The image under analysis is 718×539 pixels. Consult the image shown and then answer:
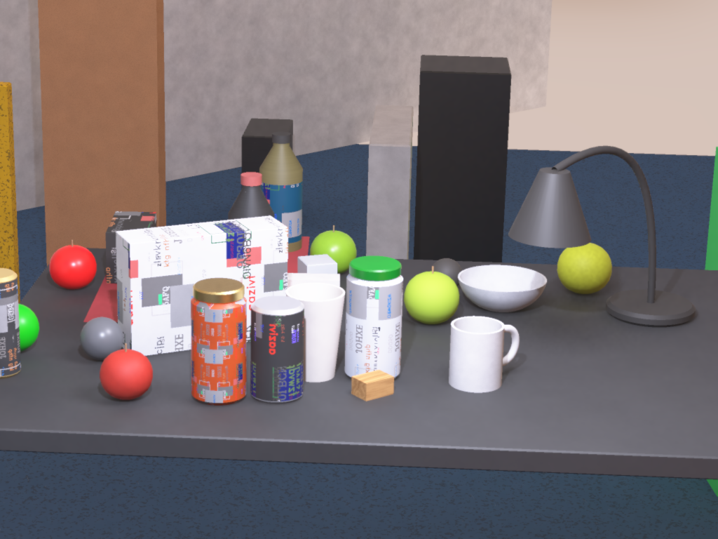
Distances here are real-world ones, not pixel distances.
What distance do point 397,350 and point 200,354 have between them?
26.4 centimetres

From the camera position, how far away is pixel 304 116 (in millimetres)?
6810

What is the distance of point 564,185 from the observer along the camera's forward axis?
7.127ft

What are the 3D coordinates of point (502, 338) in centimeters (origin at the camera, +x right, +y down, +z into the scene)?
(18.2, 8.8, 211.3)

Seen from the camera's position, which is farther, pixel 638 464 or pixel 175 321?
pixel 175 321

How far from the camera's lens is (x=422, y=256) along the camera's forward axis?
4792 mm

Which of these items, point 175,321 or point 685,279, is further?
point 685,279

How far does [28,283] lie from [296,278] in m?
2.874

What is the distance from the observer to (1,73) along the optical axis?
5.756 m

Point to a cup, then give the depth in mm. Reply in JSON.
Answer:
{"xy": [320, 328], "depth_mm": 2106}

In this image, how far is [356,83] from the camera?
6.974 meters

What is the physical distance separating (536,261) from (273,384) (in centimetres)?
351.8

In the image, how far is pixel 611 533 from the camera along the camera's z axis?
141.58 inches

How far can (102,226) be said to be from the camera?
16.011ft

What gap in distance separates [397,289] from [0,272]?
0.502 m

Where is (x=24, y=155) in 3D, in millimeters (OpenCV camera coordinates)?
(-1184, -404, 5901)

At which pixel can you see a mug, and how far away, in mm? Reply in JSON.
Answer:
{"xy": [479, 353], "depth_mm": 2099}

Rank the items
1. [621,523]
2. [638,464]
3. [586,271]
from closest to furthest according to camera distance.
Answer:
[638,464]
[586,271]
[621,523]

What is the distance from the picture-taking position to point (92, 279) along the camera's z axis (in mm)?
2470
